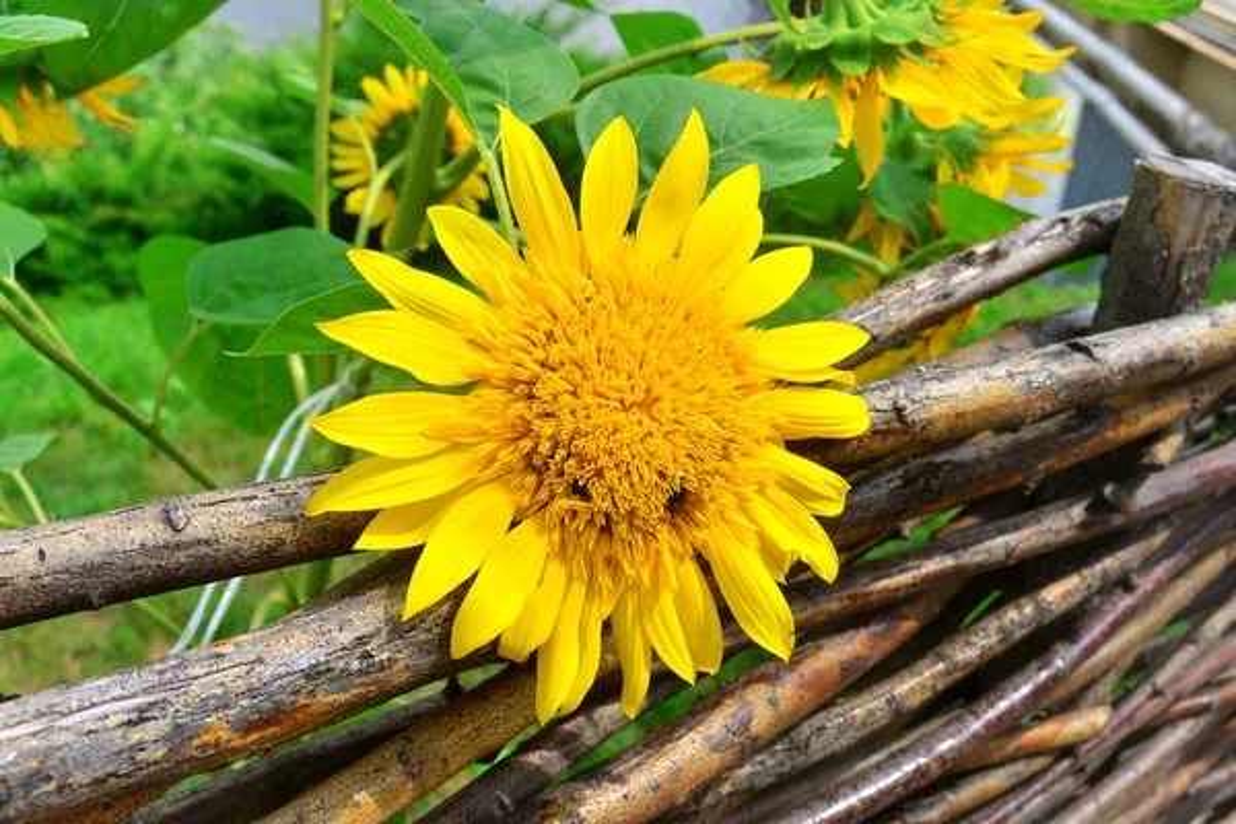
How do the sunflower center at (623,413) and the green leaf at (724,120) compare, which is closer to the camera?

The sunflower center.

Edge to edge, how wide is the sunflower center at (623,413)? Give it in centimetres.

~8.2 centimeters.

